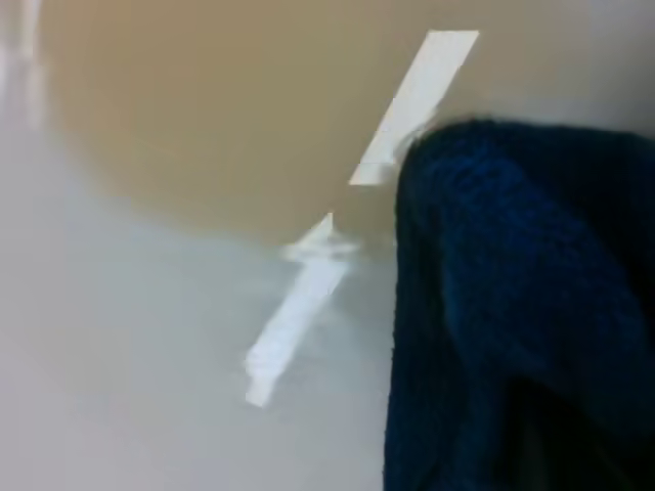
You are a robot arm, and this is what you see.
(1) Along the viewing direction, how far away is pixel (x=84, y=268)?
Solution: 141mm
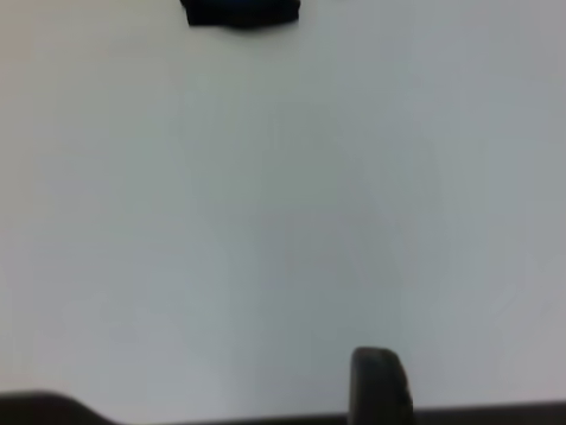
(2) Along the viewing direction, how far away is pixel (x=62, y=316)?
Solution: 461mm
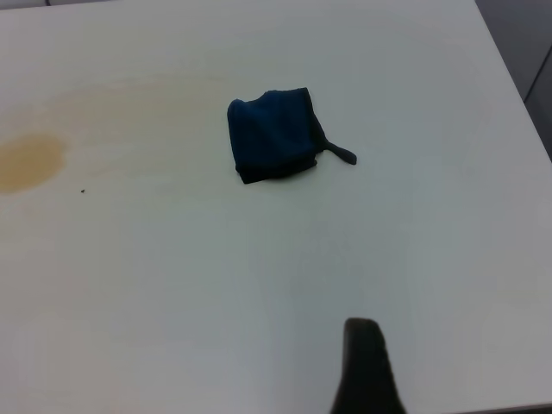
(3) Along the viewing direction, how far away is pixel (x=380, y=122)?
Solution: 632mm
